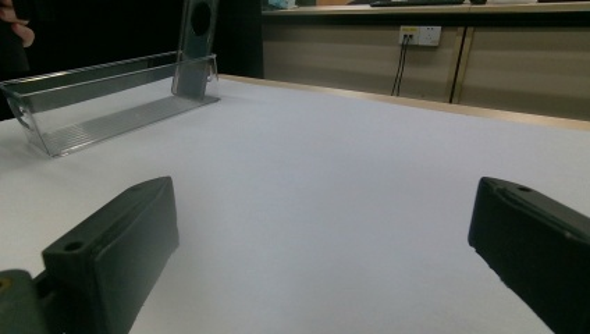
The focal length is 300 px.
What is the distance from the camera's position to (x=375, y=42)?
147.7cm

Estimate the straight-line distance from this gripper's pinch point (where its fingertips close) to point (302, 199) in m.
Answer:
0.138

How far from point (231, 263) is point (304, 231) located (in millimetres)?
54

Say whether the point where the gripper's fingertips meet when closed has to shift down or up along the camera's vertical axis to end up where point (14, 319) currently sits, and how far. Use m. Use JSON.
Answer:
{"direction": "down", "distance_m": 0.017}

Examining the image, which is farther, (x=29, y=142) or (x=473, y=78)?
(x=473, y=78)

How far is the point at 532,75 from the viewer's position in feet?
4.185

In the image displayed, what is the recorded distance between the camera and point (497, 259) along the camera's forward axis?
0.081 meters

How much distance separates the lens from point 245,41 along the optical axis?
1425 millimetres

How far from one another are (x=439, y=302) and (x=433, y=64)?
1.485 m

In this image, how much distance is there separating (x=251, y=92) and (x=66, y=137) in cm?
28.5

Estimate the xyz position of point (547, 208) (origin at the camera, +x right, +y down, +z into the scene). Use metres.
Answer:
(0.059, 0.010, 0.070)

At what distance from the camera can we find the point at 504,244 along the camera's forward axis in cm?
7.8

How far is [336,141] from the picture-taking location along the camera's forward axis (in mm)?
342

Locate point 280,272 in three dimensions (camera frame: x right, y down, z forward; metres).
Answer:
(-0.009, 0.065, 0.185)

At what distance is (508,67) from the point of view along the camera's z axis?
4.263 feet

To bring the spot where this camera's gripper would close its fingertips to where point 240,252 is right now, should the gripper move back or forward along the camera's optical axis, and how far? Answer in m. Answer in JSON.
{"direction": "forward", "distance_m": 0.089}

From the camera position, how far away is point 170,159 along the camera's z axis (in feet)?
1.062

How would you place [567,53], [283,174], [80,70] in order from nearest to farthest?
1. [283,174]
2. [80,70]
3. [567,53]

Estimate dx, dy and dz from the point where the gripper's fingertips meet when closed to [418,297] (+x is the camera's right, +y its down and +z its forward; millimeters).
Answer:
(59, 65, 52)

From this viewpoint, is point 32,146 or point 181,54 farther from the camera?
point 181,54

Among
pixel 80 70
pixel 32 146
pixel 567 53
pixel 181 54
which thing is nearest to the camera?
pixel 32 146

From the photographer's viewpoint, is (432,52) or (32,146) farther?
(432,52)

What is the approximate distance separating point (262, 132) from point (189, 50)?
0.690 feet

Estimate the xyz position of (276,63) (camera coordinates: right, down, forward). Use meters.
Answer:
(-0.107, -0.604, 1.766)

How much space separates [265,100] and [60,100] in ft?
0.873

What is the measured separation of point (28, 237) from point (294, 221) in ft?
0.655

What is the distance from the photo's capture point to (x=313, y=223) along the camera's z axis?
0.223 metres
